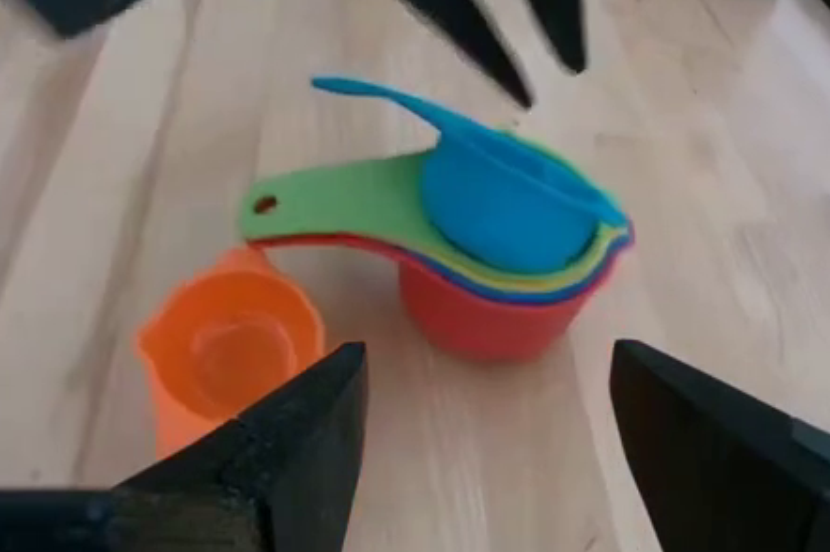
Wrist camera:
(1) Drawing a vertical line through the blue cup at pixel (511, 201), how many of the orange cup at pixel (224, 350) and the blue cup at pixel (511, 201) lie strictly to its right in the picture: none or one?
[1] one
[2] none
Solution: 2
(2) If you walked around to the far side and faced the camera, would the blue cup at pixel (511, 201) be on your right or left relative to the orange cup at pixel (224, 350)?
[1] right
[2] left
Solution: 2
